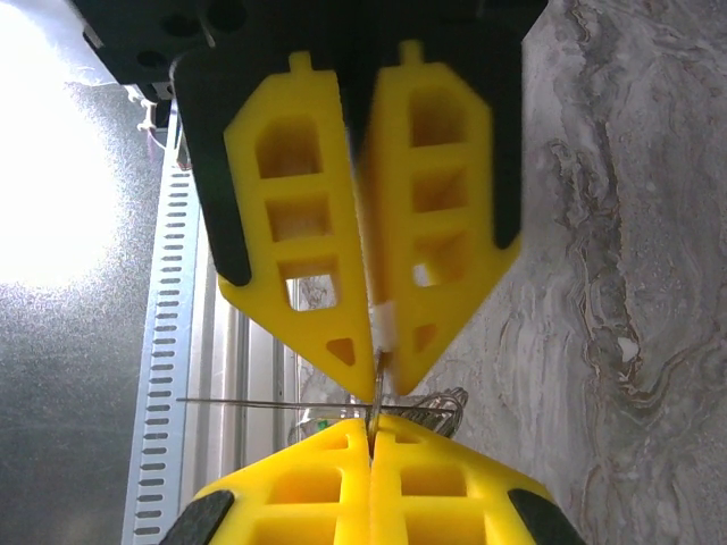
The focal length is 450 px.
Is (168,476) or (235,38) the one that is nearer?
(235,38)

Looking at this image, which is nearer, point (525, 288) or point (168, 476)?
point (168, 476)

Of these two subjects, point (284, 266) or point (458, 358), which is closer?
point (284, 266)

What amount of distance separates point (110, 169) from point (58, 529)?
310 mm

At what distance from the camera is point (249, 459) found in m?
0.345

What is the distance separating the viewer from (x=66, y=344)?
0.369m

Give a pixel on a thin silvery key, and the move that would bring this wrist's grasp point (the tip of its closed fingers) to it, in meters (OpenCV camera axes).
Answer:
[375, 384], offset (0.001, -0.014, -0.006)

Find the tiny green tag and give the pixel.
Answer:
(323, 424)

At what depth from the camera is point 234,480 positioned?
0.221ft

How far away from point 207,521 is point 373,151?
0.064 meters

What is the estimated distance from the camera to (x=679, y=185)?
0.457m

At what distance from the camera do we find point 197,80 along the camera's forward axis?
69 millimetres

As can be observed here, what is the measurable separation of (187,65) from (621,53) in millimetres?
603

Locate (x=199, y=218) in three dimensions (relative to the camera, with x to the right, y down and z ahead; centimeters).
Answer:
(-15.6, -5.1, 41.7)

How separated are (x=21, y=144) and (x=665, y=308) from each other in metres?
0.638

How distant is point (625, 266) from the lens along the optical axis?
1.380 feet

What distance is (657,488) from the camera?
0.352 meters

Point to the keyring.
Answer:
(375, 416)

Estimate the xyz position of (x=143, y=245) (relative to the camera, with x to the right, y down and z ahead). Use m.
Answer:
(-0.203, -0.025, 0.404)

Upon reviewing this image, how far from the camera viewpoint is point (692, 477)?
0.356m
